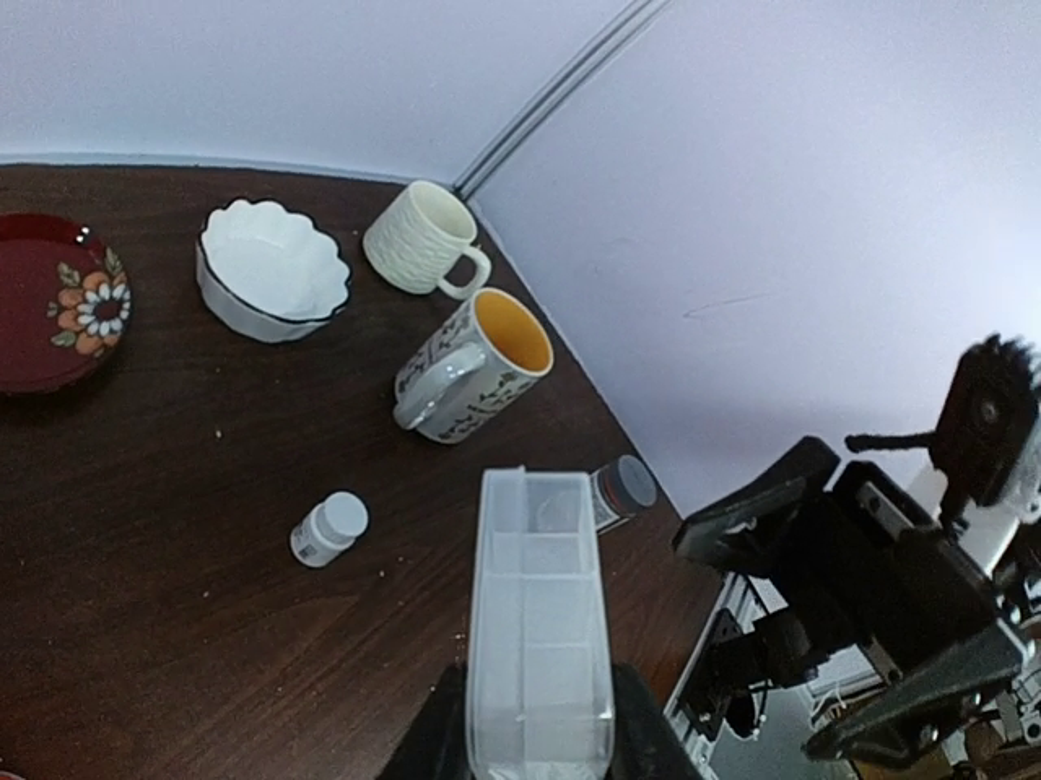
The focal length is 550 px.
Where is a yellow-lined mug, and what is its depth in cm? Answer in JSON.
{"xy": [490, 353], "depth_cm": 40.5}
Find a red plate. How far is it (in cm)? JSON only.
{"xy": [67, 307], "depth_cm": 27.5}
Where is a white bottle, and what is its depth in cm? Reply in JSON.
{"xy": [337, 520], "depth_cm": 30.3}
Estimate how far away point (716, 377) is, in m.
0.730
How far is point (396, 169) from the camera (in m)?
0.709
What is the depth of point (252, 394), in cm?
37.0
